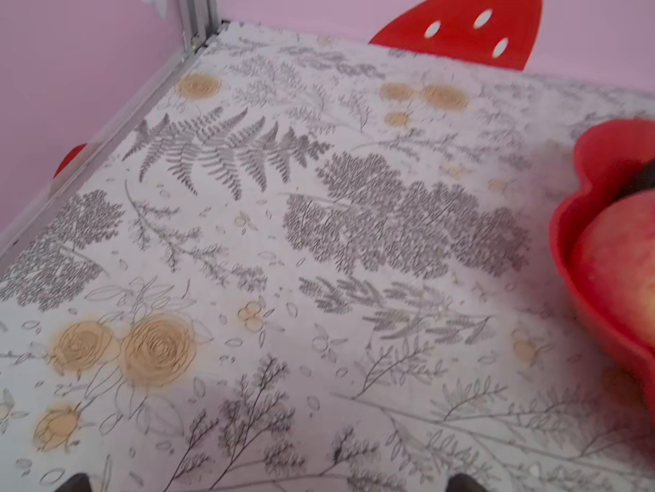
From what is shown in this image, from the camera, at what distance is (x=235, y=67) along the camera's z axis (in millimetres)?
351

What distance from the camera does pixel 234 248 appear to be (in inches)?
8.66

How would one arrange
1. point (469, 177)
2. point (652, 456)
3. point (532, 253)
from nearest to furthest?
1. point (652, 456)
2. point (532, 253)
3. point (469, 177)

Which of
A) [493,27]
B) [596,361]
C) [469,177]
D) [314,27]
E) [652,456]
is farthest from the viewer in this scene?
[314,27]

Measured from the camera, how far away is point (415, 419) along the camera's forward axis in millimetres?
171

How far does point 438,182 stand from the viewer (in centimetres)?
27.7

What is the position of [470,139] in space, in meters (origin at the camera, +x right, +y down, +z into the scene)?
(0.108, -0.075, 0.311)

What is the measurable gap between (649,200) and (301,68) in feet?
0.93

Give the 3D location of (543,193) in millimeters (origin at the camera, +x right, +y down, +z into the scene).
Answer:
(145, -31, 279)

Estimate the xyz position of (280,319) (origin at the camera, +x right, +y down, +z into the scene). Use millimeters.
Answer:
(-27, 38, 194)

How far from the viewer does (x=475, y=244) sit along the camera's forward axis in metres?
0.24

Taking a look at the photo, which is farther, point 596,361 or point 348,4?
point 348,4

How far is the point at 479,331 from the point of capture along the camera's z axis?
20.5 cm

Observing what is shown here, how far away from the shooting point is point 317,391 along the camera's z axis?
0.568 feet

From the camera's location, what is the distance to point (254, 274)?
0.691 feet

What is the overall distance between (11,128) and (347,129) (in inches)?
9.99

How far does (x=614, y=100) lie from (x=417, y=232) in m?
0.24

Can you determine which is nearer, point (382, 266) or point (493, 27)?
point (382, 266)

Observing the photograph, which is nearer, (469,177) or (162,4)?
(469,177)

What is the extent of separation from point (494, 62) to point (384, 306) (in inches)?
12.86

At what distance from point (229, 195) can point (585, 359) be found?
8.75 inches

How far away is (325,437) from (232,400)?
0.05 metres

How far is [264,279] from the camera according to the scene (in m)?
0.21
